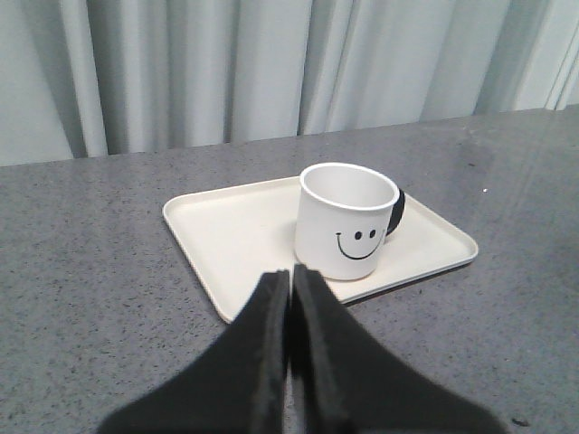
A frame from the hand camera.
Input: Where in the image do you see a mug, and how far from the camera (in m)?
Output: column 346, row 220, 0.381 meters
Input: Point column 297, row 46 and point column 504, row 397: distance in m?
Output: 0.529 meters
